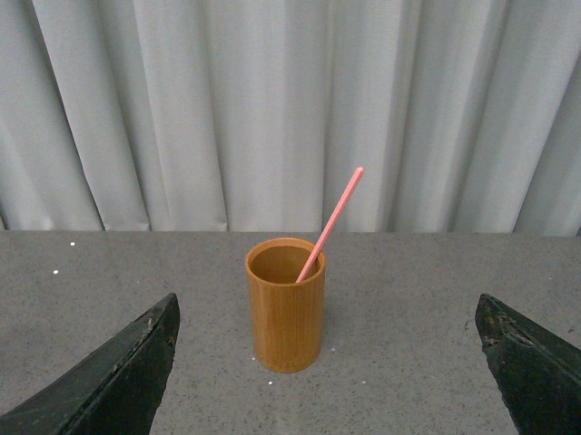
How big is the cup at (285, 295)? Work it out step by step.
True size: about 14.9 cm
Edge pixels: (285, 237), (285, 372)
Apparent size = 372 - 237 = 135 px
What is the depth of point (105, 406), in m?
0.067
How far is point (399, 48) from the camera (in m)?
0.499
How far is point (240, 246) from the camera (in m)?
0.612
